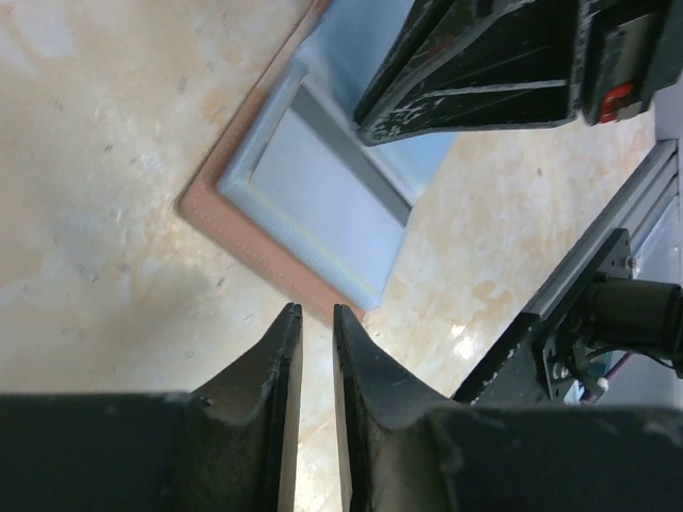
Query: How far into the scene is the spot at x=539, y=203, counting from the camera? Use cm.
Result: The spot at x=539, y=203 is at a depth of 35.0 cm.
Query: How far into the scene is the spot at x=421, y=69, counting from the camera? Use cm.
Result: The spot at x=421, y=69 is at a depth of 15.6 cm.
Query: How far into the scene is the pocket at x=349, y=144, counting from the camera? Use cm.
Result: The pocket at x=349, y=144 is at a depth of 20.0 cm.
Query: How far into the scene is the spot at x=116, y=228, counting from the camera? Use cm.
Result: The spot at x=116, y=228 is at a depth of 14.4 cm.
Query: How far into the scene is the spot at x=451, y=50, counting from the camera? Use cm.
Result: The spot at x=451, y=50 is at a depth of 14.5 cm.
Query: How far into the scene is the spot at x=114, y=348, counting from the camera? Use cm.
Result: The spot at x=114, y=348 is at a depth of 14.7 cm.
